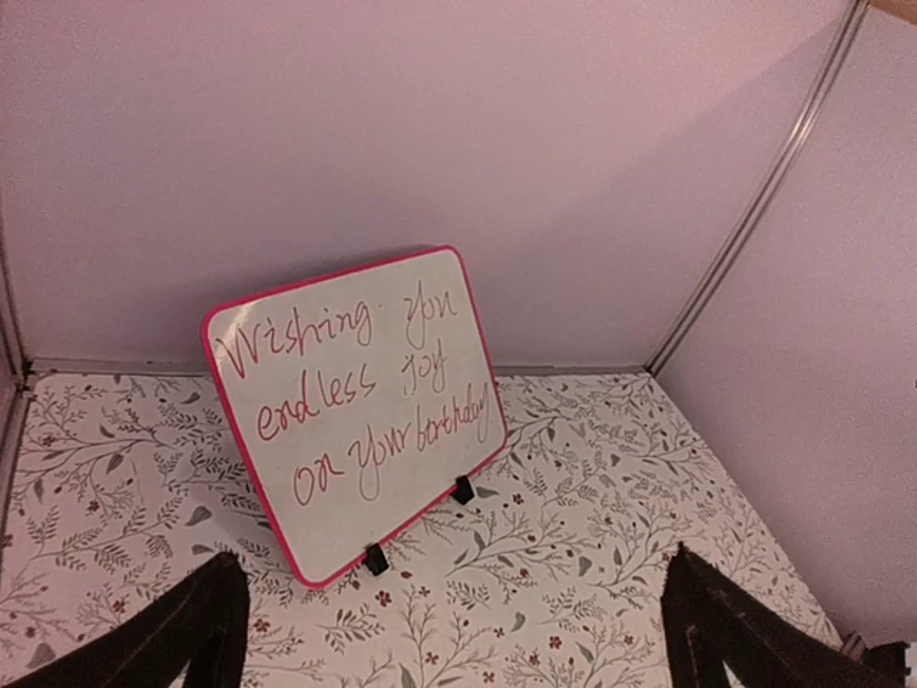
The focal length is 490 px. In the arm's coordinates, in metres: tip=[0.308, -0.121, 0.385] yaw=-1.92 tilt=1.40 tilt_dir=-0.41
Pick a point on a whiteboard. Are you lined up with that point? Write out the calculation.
Whiteboard: pixel (354, 379)
Spot straight below the gripper: below the picture
Error right in the picture: about -0.017 m
Error up in the picture: about 0.314 m
Picture right, in the arm's axes = (cos(yaw), sin(yaw)) = (cos(-1.92), sin(-1.92)) = (-0.342, -0.940)
Picture up, in the arm's axes = (-sin(yaw), cos(yaw)) = (0.940, -0.342)
Move = error right * picture right + error up * picture up = -0.017 * (-0.342, -0.940) + 0.314 * (0.940, -0.342) = (0.301, -0.091) m
New position = tip + move = (0.308, -0.121) + (0.301, -0.091) = (0.609, -0.212) m
Distance to move = sqrt(0.301^2 + (-0.091)^2) = 0.314 m
Lined up (within 0.02 m)? 0.314 >= 0.02, so no
